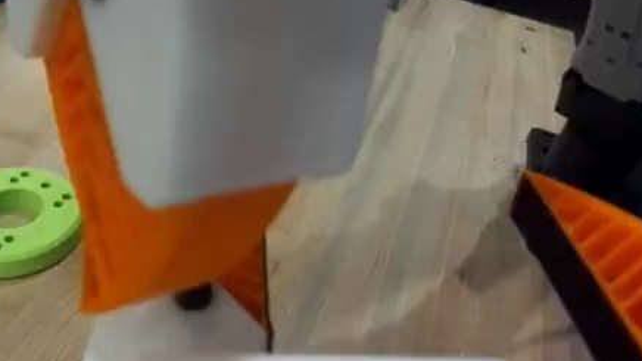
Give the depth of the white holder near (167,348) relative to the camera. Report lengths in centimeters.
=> approx. 10.9 centimeters
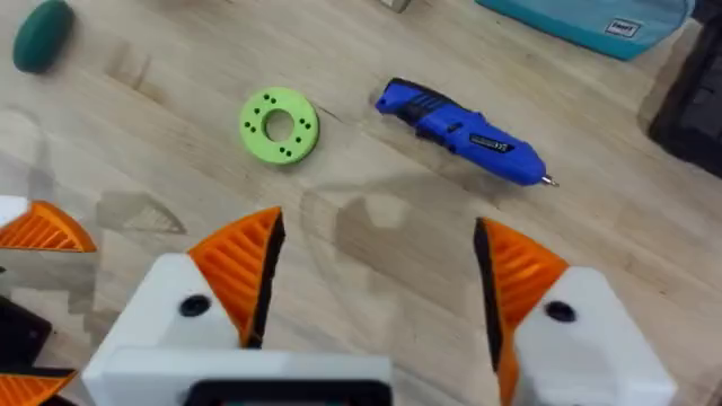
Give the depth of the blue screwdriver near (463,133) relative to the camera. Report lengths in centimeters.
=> approx. 45.3 centimeters
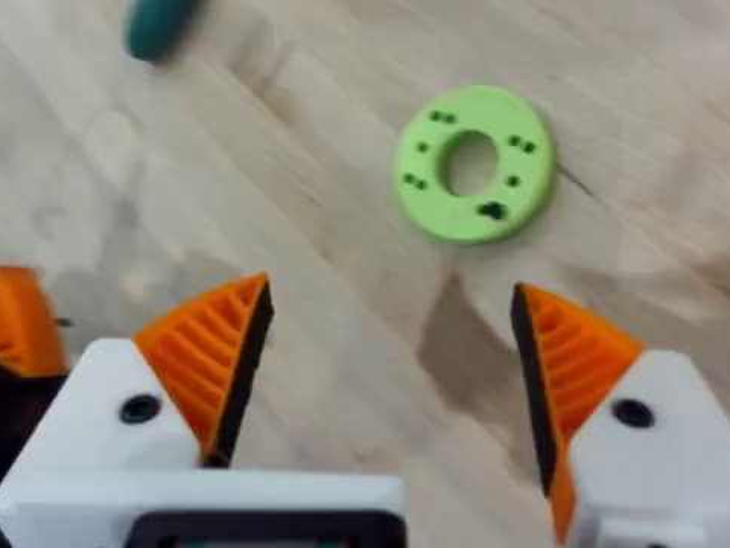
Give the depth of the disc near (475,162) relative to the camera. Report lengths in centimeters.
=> approx. 32.5 centimeters
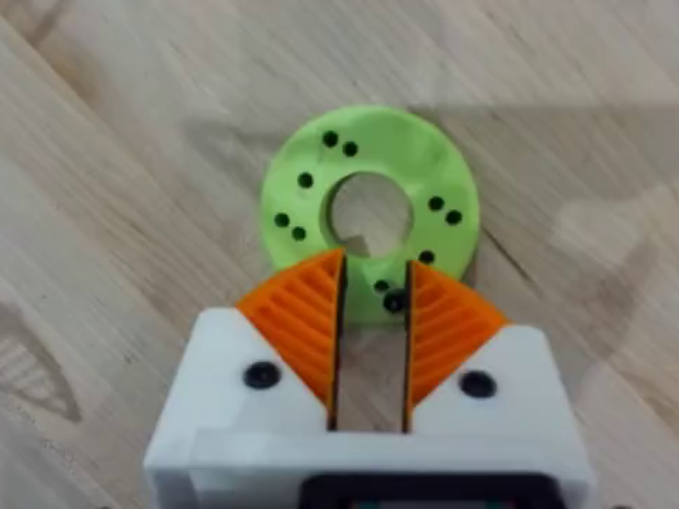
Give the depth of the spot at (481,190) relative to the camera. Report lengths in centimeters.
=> approx. 21.7 centimeters
